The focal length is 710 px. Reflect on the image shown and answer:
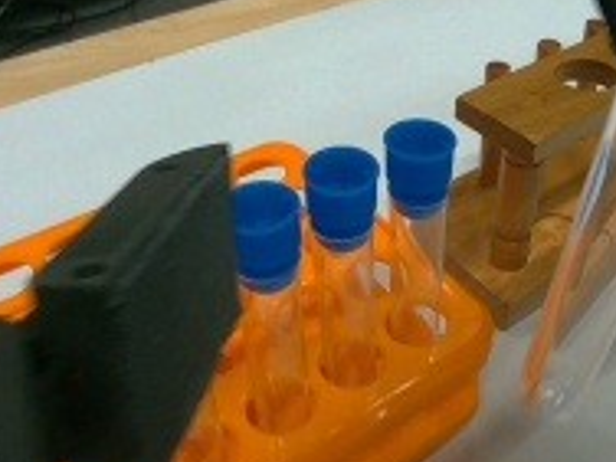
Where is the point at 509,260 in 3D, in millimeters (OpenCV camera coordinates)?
(76, 11, 261)

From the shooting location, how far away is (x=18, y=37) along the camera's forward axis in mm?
1844

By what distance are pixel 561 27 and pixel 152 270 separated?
16.90 inches

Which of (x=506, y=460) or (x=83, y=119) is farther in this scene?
(x=83, y=119)

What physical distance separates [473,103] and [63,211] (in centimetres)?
19.8

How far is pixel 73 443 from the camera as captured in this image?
74mm

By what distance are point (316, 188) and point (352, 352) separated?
57 millimetres

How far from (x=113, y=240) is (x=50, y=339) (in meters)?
0.011

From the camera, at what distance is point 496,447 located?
0.748 ft

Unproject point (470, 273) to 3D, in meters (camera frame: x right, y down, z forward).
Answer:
(0.062, 0.016, 0.266)

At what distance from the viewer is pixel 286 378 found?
0.177m

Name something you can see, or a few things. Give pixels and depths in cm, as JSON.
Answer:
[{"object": "wooden rack", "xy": [532, 126], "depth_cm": 21.2}, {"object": "orange rack", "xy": [250, 427], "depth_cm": 18.7}]

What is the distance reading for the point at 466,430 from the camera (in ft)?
0.764

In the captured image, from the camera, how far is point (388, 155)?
0.157 meters

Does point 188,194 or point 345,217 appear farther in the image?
point 345,217

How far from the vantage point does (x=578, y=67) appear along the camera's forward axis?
0.788 feet

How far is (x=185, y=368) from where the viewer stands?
0.271ft
